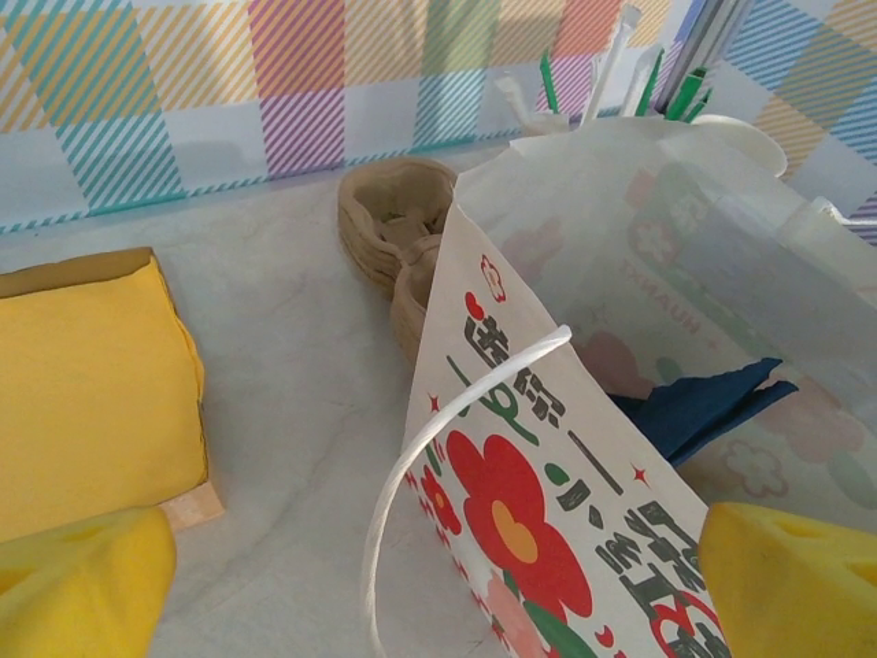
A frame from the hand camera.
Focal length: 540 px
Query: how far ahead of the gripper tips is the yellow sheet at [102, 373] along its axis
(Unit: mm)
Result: around 256 mm
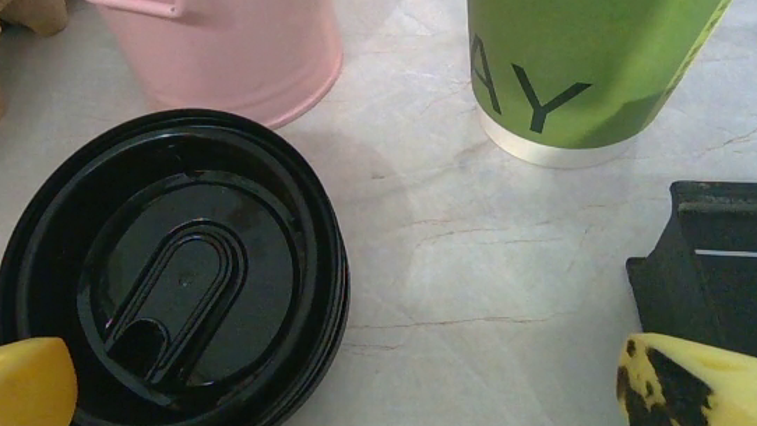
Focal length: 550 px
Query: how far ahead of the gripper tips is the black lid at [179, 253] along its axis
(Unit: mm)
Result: around 62 mm
